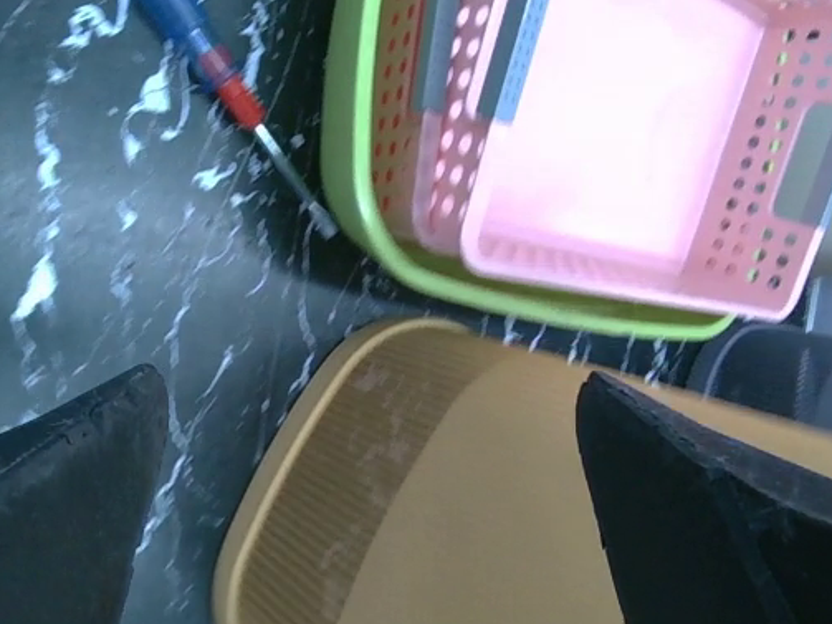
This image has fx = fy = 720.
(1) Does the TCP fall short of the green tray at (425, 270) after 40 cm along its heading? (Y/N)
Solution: N
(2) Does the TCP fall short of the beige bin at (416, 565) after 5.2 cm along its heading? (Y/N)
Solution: N
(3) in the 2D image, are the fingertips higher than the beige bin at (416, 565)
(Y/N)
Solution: Y
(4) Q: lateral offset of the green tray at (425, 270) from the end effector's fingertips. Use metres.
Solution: 0.024 m right
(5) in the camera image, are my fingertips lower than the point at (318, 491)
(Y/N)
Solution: N
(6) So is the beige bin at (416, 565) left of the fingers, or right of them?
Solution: Right
